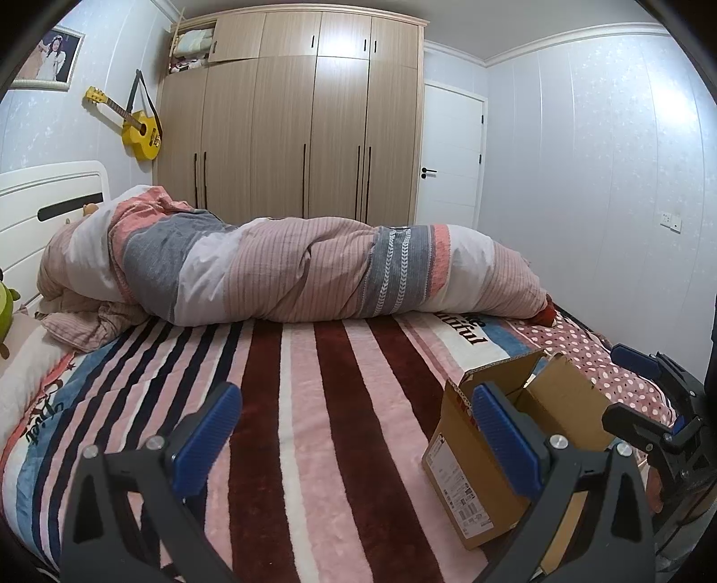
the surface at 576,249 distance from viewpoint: 157.5 centimeters.
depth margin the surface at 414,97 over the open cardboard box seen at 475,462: 152.0 centimeters.
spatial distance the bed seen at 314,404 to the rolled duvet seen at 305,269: 30.0 centimeters.
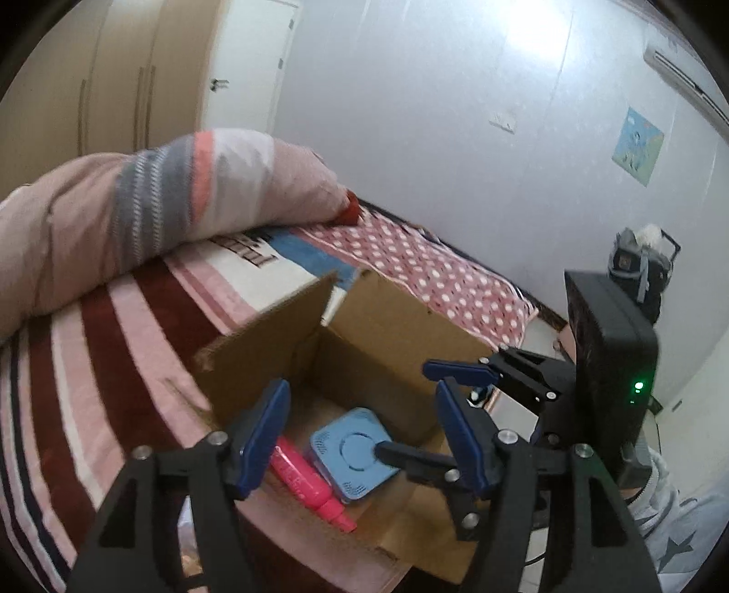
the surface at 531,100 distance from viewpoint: 113.8 centimeters.
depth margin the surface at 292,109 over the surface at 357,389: 194.5 centimeters.
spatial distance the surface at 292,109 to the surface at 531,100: 210.9 centimeters.
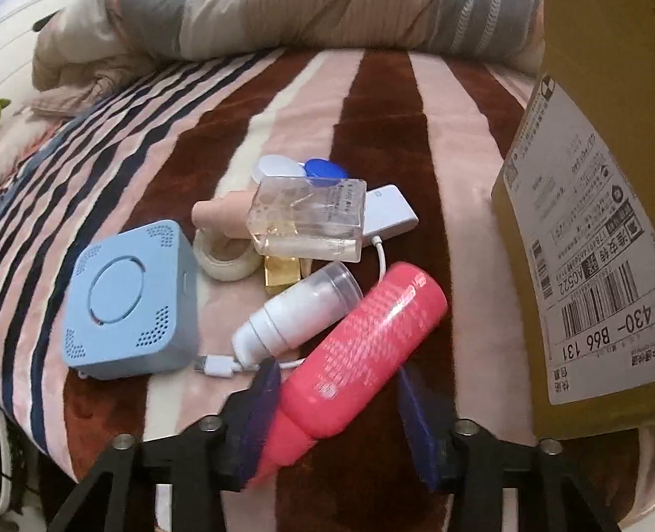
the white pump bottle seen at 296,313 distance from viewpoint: 12.7 centimeters.
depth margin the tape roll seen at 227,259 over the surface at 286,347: 3.0 centimeters.
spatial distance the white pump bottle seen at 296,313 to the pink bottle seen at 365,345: 3.5 centimeters.
